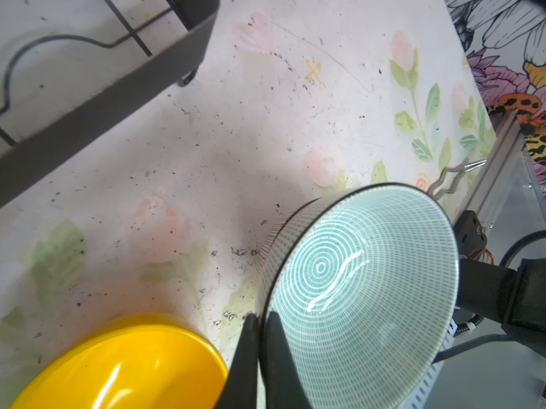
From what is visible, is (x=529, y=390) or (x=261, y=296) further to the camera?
(x=529, y=390)

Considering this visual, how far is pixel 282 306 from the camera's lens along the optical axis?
13.2 cm

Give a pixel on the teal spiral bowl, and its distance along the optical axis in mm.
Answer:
[358,294], 154 mm

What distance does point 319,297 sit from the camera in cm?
15.0

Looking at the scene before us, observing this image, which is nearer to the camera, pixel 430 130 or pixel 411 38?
pixel 411 38

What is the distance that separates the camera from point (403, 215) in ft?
0.412

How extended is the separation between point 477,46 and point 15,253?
626 millimetres

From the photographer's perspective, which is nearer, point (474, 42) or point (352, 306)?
point (352, 306)

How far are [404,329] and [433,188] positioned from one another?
0.808ft

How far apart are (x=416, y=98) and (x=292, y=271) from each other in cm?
29.1

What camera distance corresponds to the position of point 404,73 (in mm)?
290

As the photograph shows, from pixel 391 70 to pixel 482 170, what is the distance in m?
0.241

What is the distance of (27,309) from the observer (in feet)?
0.459

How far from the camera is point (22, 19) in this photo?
0.129 meters

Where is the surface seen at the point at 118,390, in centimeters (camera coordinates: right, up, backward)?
(-10.4, -11.6, -15.3)

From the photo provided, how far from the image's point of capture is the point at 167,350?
0.517ft

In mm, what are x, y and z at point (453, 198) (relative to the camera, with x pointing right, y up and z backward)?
(262, 8, -349)

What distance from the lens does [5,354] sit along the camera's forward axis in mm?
137
